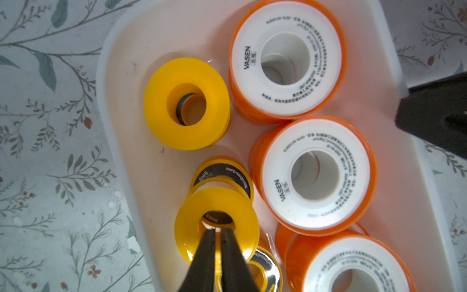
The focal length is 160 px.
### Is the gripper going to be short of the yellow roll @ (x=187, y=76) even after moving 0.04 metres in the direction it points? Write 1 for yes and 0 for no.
1

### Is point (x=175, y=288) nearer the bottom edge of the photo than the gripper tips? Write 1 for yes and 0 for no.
1

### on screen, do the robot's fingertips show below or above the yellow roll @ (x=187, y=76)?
below

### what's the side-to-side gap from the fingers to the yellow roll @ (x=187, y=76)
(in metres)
left 0.023 metres

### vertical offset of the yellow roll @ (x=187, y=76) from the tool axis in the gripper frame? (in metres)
up 0.077 metres

